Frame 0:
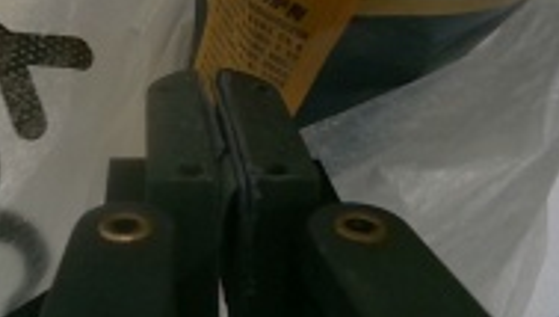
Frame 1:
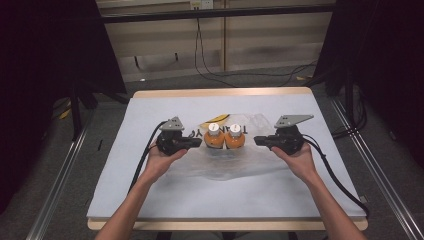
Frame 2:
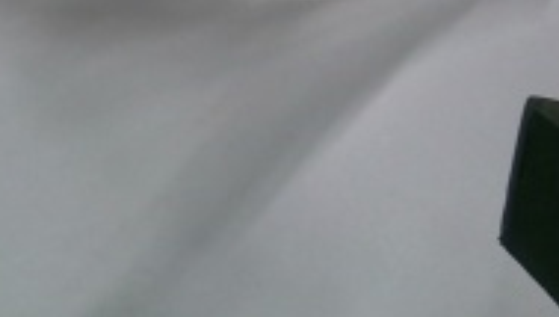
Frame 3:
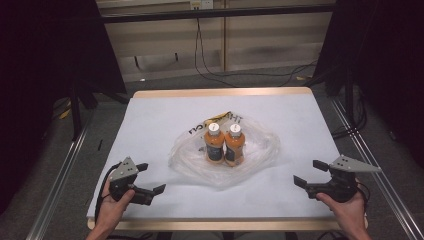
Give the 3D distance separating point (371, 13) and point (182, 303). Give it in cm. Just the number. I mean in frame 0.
5.3

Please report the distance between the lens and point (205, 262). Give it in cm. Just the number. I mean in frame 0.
8.0

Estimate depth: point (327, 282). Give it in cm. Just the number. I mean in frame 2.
17.1

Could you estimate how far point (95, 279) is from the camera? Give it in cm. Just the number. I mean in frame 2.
15.9

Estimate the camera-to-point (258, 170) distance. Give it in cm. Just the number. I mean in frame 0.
8.0

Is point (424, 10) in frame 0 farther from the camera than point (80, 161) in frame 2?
Nope.

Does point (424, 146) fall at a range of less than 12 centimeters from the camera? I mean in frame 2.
Nope.

